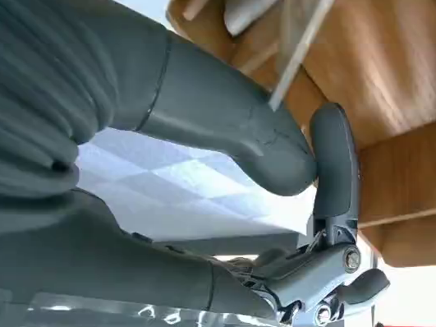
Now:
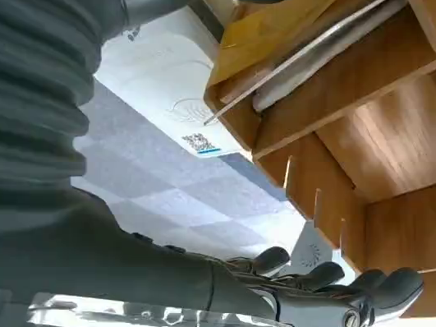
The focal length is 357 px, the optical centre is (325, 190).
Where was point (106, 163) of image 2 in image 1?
[126, 134]
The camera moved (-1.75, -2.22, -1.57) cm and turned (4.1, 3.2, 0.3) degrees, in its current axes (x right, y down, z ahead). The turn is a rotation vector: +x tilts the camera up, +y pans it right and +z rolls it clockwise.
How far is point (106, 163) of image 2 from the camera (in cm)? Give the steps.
In image 1: (126, 134)
Lens distortion: small
Without the rotation = (126, 134) rotated by (-4.1, -3.2, -0.3) degrees = (101, 160)
Parallax in x = 101 - 106 = -5 px, too small to triangulate
Estimated depth ≈ 199.4 cm
